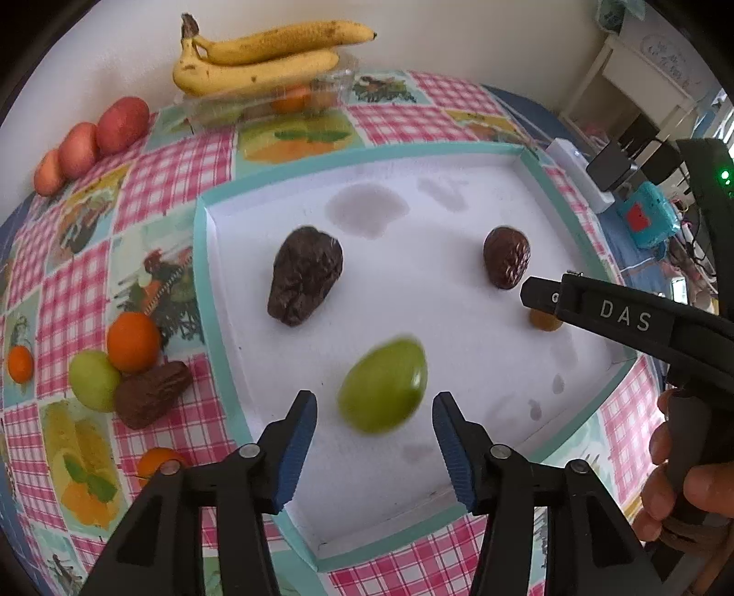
**What's the camera's distance to the point at (270, 380) (inches)? A rough figure will do.**
6 inches

**What's the camera's distance to the point at (366, 204) (inches)? A rough figure will do.**
7 inches

**What's the camera's distance to the point at (482, 273) (inches)? A rough figure will do.**
7 inches

**What's the camera's distance to the point at (264, 185) (inches)? A rough figure will do.**
6 inches

**What's the camera's distance to the point at (235, 378) (inches)? A rough figure will do.**
5 inches

**What's the camera's distance to the point at (442, 540) (inches)? A rough figure will do.**
5 inches

**Depth estimate for the point at (282, 461), please. Give it in inches. A rough figure will do.**
3 inches

